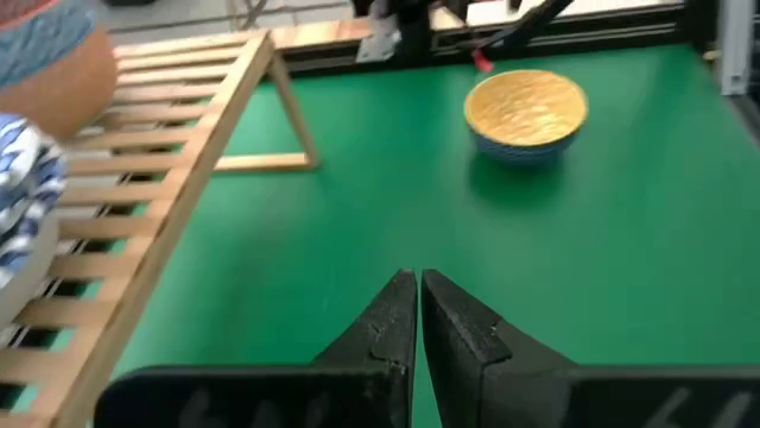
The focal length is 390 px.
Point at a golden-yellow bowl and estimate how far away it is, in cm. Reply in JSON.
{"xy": [526, 107], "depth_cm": 44.2}
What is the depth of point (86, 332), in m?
0.186
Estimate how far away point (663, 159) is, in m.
0.400
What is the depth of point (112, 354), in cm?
18.9
